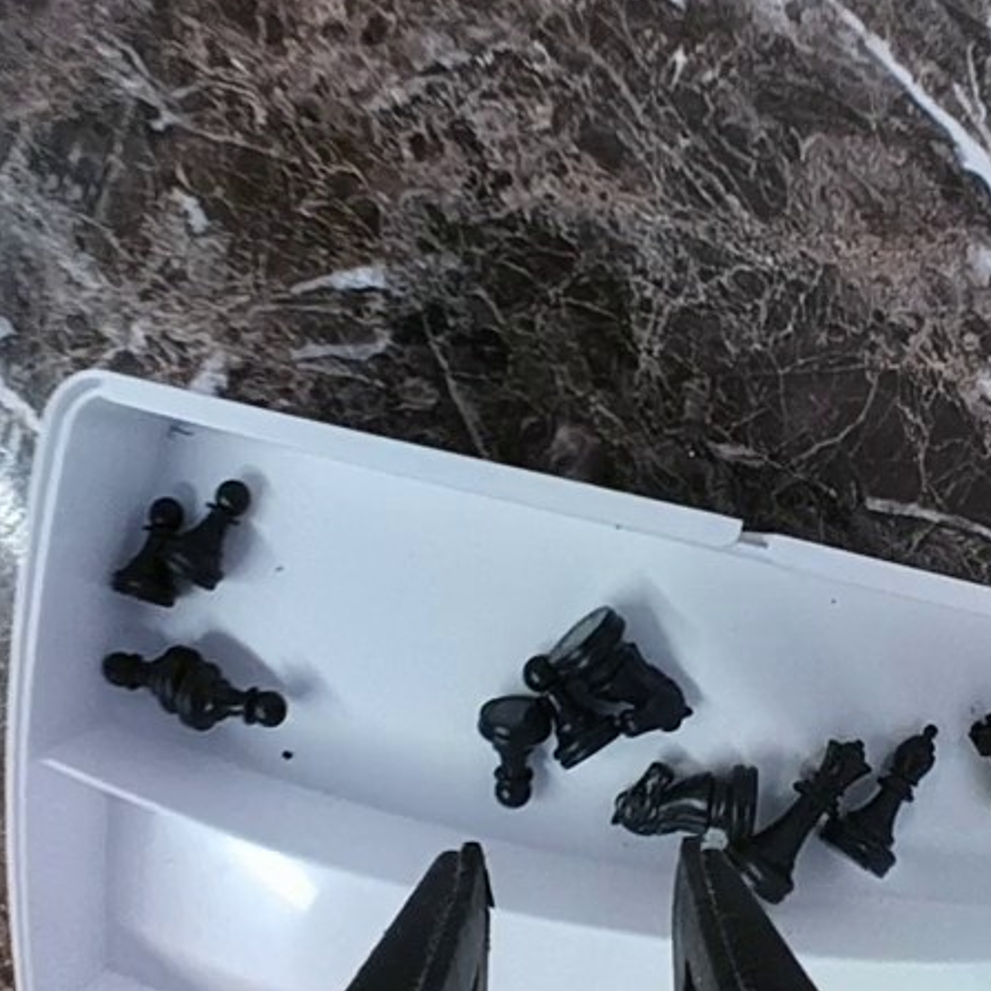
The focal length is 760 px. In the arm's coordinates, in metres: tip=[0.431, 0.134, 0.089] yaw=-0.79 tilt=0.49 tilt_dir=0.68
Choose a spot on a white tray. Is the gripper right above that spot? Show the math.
White tray: pixel (207, 879)
Going straight down, the gripper lands at: (566, 756)
Gap right in the image ≈ -0.091 m
Gap up in the image ≈ -0.041 m
Image right, in the arm's axes = (cos(yaw), sin(yaw)) = (cos(-0.79), sin(-0.79)) = (0.704, -0.710)
Image up, in the arm's axes = (-sin(yaw), cos(yaw)) = (0.710, 0.704)
Move = gap right * image right + gap up * image up = -0.091 * (0.704, -0.710) + (-0.041) * (0.710, 0.704) = (-0.093, 0.036) m
Target = tip + move = (0.431, 0.134) + (-0.093, 0.036) = (0.338, 0.170) m
Length of the move = sqrt((-0.093)^2 + 0.036^2) = 0.100 m
Lined up (within 0.02 m)? 0.100 >= 0.02, so no
